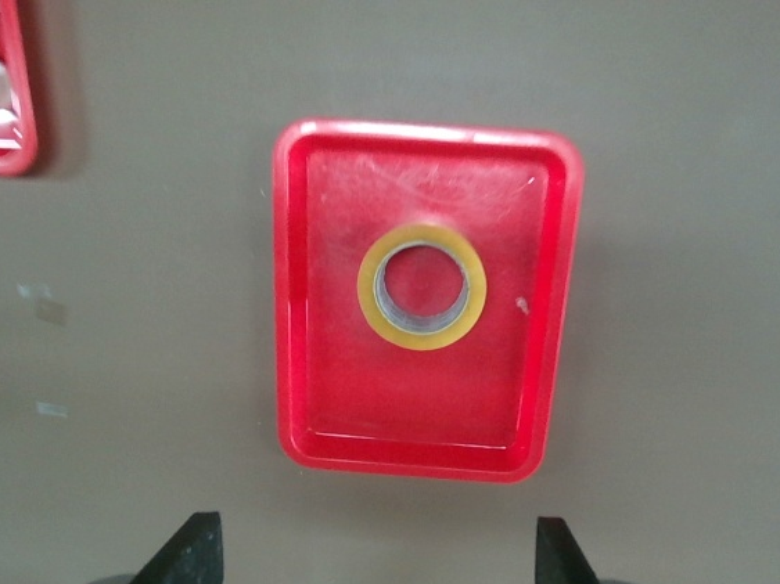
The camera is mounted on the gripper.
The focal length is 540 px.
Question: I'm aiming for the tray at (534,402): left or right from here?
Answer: right

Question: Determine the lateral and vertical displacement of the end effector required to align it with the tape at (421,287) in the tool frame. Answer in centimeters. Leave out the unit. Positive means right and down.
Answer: [1.7, -6.4]

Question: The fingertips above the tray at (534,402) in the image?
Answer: no

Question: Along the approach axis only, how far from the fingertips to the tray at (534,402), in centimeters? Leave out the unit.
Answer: 35.4

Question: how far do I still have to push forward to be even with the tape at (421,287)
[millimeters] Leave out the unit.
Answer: 362

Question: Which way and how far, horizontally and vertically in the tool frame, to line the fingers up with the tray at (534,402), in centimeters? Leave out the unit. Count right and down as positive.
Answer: [12.6, 4.8]

